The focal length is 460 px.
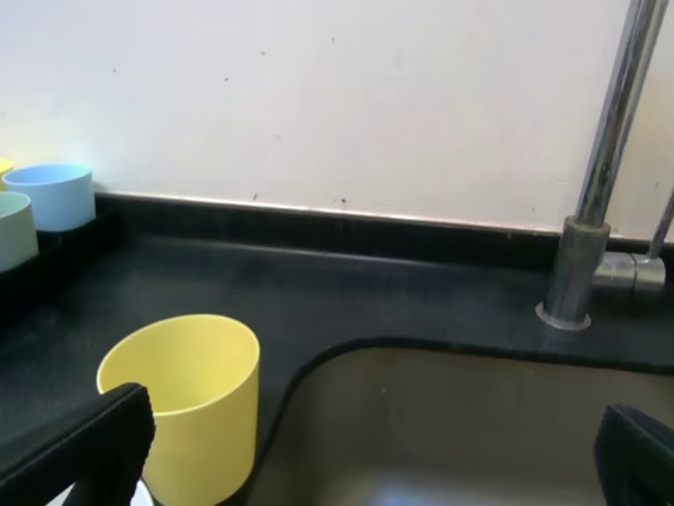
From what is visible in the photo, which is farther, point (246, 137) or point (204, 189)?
point (204, 189)

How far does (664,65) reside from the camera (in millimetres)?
391

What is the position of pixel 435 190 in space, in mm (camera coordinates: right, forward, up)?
(104, 473, 65)

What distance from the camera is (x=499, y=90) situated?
421mm

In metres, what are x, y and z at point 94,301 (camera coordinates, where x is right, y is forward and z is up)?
(-0.217, 0.431, -0.044)

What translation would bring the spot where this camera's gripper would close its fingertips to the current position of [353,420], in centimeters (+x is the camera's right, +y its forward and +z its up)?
(0.5, 27.1, -9.9)

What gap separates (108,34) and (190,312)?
290 mm

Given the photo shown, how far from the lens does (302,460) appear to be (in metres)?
0.322

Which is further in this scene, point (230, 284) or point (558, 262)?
point (230, 284)

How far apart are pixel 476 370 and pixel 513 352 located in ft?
0.108

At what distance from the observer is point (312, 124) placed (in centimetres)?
46.9

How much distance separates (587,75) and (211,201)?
40.0cm

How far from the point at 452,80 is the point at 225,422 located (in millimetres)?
356

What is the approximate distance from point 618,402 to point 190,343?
0.326m

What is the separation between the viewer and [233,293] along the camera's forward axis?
44.3cm

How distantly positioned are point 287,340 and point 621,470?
0.307 metres

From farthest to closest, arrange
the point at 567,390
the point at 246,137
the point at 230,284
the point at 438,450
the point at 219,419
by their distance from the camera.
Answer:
1. the point at 246,137
2. the point at 230,284
3. the point at 438,450
4. the point at 567,390
5. the point at 219,419

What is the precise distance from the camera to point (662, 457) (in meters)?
0.072

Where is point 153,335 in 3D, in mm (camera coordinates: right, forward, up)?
(-98, 255, -44)

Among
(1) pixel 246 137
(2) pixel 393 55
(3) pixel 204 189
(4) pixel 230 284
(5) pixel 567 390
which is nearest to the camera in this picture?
(5) pixel 567 390

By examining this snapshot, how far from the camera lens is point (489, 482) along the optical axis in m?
0.380

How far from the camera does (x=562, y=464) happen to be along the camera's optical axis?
1.235 ft

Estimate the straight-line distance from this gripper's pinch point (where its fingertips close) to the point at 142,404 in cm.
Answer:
4.8

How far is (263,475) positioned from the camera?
0.874 ft

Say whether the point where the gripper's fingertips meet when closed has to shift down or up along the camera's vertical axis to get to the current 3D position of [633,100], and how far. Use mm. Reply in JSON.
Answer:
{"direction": "up", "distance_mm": 145}

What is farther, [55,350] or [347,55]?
[347,55]

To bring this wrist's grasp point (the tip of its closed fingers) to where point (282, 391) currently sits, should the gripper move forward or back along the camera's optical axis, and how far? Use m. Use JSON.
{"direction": "forward", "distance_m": 0.227}
